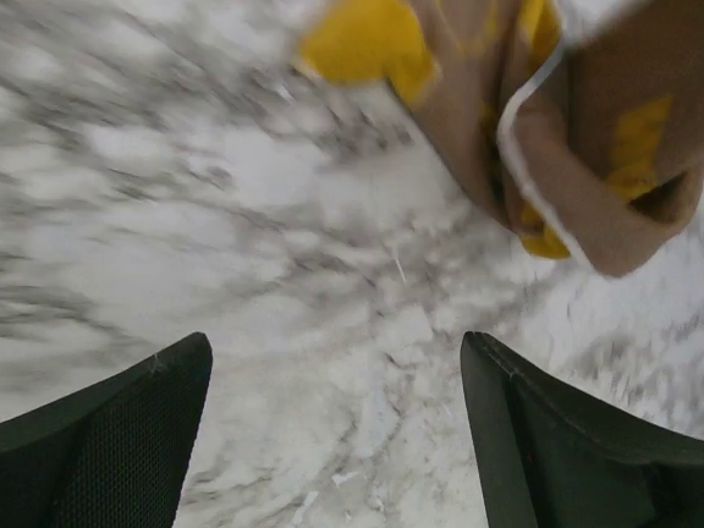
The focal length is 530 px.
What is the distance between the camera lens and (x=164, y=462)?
11.2cm

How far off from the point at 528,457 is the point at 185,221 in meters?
0.21

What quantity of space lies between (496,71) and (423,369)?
8.27 inches

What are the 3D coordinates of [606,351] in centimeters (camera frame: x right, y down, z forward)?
(22.4, 7.7, 45.8)

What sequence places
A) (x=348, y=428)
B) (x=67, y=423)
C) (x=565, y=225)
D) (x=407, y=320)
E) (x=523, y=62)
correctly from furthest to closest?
1. (x=523, y=62)
2. (x=407, y=320)
3. (x=348, y=428)
4. (x=565, y=225)
5. (x=67, y=423)

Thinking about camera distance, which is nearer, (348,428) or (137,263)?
(137,263)

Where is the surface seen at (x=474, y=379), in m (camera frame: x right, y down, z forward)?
(0.032, 0.030, 0.135)

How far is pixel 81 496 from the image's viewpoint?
0.257 feet

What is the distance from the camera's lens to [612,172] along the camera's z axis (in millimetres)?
280

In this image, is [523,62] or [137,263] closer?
[137,263]

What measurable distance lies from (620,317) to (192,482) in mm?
384

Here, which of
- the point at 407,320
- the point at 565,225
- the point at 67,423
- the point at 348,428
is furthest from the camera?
the point at 407,320

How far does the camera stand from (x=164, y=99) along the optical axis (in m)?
0.25

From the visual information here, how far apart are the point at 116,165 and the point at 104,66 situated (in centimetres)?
4.4

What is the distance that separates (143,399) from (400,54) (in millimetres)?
246

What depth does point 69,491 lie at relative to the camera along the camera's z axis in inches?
2.97

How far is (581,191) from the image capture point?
275 mm

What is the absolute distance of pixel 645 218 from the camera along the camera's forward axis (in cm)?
27.3

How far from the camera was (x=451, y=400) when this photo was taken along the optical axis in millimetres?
360

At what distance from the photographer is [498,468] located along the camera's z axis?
0.11m

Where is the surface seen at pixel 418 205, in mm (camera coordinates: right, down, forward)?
(43, -37, 337)

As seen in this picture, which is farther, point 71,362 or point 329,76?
point 329,76

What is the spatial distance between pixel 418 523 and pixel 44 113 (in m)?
0.32
